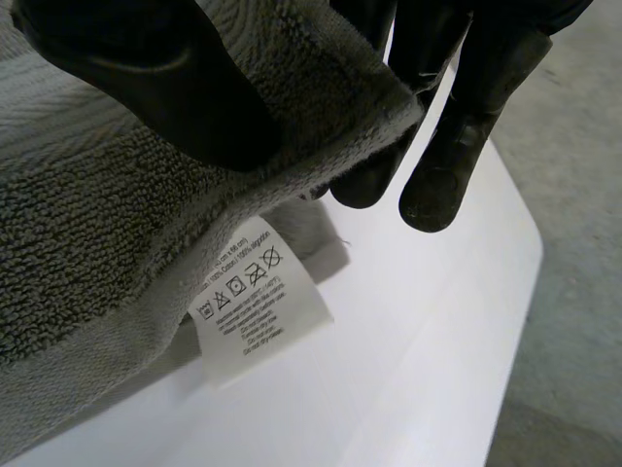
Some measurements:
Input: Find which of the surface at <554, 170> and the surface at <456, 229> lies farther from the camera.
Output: the surface at <554, 170>
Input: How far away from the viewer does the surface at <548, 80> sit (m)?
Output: 0.537 meters
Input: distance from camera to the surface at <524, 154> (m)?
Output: 0.592 meters
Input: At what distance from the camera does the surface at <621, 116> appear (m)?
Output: 0.508 meters
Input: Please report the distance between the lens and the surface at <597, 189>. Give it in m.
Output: 0.554 meters
